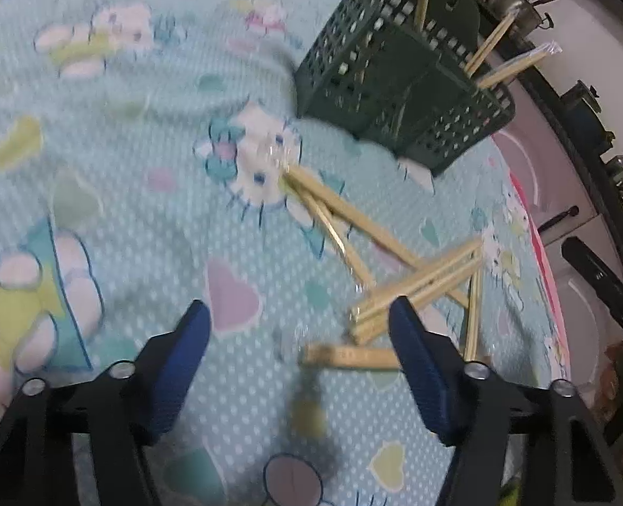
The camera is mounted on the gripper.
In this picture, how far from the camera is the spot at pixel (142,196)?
5.7 in

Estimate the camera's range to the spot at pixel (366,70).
8.2 in

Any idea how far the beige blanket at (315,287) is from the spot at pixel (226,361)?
not found

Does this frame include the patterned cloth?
yep

